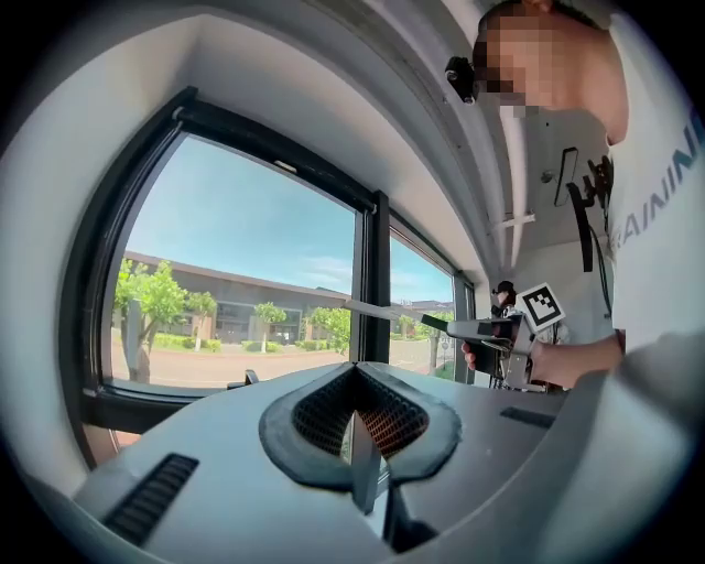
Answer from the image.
excess range of the point at (467, 340) relative to the point at (483, 336):
38 millimeters
nearest to cam (the point at (484, 310)|the point at (331, 278)):
the point at (331, 278)
range the point at (484, 310) to the point at (461, 248):
1699 millimeters
the point at (487, 219) distance to camera:
1223 millimeters
proximity winner the point at (398, 144) vs the point at (461, 248):
the point at (398, 144)
